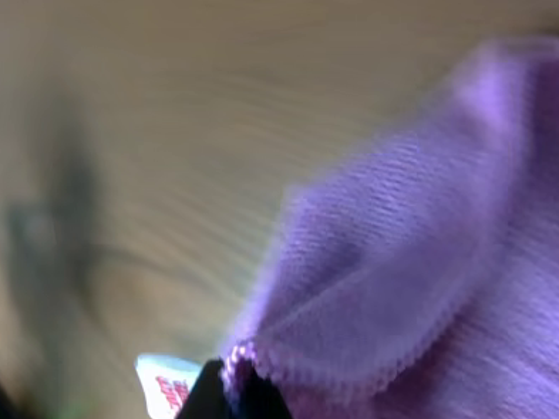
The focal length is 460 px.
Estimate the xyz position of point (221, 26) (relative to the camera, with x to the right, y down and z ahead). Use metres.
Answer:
(-0.027, -0.083, 0.211)

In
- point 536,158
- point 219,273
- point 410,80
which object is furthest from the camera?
point 219,273

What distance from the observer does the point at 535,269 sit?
142mm

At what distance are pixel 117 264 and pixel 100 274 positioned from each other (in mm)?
20

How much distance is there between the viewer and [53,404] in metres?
0.32

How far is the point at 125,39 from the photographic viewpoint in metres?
0.25

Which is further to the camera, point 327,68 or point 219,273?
point 219,273

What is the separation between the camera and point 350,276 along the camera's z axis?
177mm

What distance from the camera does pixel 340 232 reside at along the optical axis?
18.1cm

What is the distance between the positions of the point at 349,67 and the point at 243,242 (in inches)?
3.39

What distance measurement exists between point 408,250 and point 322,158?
0.05 m

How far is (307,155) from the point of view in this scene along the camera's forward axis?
189 mm

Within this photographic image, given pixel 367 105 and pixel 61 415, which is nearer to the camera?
pixel 367 105

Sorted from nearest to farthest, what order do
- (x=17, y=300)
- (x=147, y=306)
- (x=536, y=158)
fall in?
(x=536, y=158)
(x=147, y=306)
(x=17, y=300)

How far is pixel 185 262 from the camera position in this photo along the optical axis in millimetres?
233

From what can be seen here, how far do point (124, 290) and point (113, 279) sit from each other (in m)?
0.01

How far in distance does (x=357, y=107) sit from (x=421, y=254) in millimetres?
59

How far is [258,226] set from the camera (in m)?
0.20

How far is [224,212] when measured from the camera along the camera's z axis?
21.6cm

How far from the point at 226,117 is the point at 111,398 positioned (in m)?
0.19

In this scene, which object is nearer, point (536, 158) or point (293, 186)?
point (536, 158)

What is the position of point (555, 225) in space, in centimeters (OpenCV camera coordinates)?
(7.8, 0.5, 13.9)

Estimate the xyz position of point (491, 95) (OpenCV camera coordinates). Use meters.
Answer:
(0.064, -0.034, 0.148)
